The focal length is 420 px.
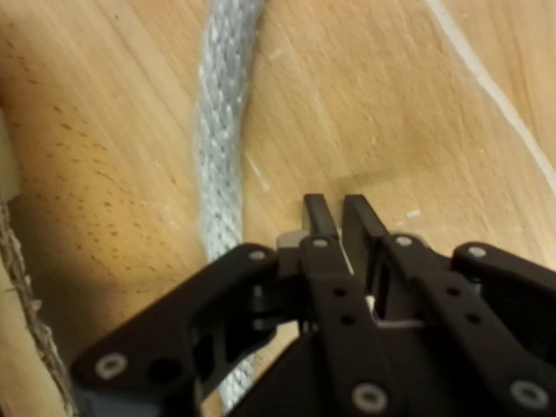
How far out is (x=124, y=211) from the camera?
0.598 feet

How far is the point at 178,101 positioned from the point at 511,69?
4.68 inches

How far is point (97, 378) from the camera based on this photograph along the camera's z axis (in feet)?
0.250

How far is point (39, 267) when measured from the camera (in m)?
0.198

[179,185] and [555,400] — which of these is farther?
[179,185]

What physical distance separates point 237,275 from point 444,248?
0.100 m

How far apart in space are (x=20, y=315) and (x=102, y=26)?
107mm

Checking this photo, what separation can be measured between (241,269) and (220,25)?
3.53 inches

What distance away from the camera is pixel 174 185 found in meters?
0.175

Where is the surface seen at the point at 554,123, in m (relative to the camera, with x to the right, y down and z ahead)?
(0.097, -0.030, 0.152)

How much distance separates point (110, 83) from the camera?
163mm

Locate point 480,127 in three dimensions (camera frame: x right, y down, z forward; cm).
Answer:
(7.3, -2.9, 15.5)

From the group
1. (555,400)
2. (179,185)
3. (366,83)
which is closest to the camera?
(555,400)

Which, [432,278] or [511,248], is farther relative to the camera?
[511,248]

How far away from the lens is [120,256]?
0.191 m

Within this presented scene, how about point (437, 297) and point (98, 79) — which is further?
point (98, 79)

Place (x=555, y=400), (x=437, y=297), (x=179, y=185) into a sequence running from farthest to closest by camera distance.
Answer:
(x=179, y=185) → (x=437, y=297) → (x=555, y=400)

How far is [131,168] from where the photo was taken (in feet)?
0.574

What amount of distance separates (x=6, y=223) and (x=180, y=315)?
0.270ft

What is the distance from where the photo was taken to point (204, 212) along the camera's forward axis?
0.581 ft

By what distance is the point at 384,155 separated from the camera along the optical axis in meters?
0.162

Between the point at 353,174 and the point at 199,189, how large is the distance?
0.062 m

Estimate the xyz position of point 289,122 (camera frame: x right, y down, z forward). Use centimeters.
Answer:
(0.4, -3.3, 16.2)
